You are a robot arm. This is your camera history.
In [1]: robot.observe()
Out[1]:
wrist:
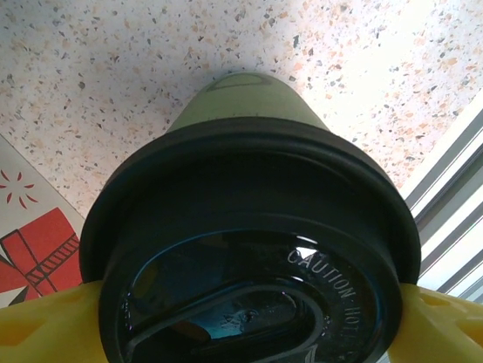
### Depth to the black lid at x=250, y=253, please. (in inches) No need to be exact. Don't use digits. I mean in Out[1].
three inches

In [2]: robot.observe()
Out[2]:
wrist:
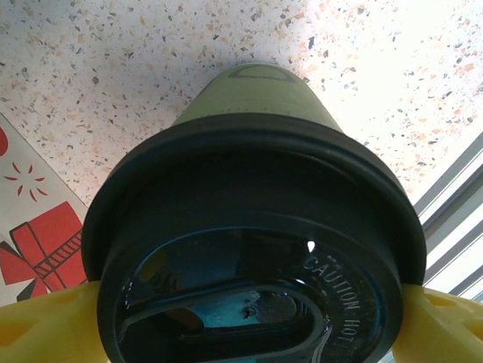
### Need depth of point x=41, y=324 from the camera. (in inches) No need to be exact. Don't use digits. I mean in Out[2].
three inches

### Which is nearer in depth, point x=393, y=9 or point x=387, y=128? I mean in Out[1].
point x=393, y=9

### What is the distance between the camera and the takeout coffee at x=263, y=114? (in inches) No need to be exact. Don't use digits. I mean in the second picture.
three inches

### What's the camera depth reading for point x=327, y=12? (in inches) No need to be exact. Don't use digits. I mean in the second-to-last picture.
six inches

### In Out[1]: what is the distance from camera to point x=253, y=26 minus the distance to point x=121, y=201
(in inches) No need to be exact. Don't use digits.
three inches

